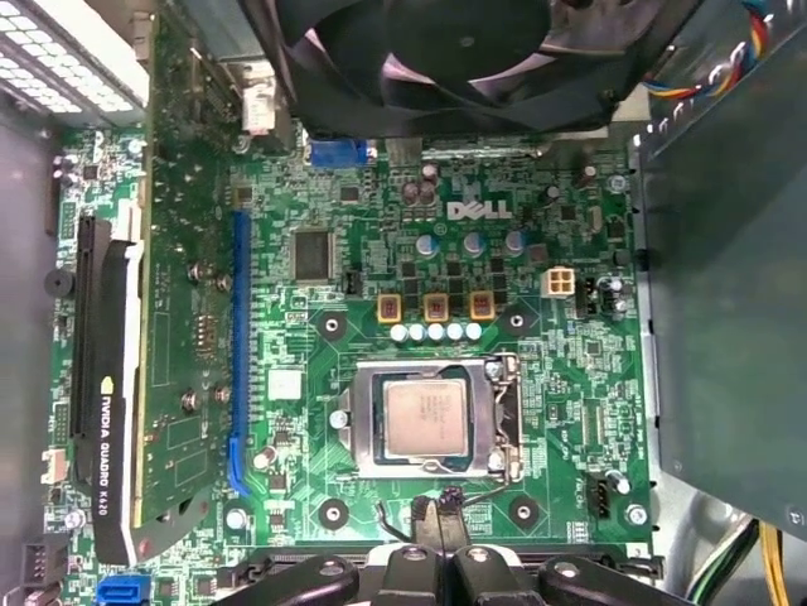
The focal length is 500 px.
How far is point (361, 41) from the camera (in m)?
0.127
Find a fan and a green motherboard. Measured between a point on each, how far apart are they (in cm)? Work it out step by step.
Fan: at (366, 68), depth ≈ 13.6 cm
Green motherboard: at (399, 264), depth ≈ 20.7 cm
Gap in the image plane ≈ 4.8 cm
Depth gap = 20.7 - 13.6 = 7.1 cm
Straight-line distance = √(gap in the image plane² + depth gap²) = √(4.8² + 7.1²) = 8.6 cm
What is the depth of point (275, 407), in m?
0.203
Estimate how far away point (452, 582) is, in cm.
10.7
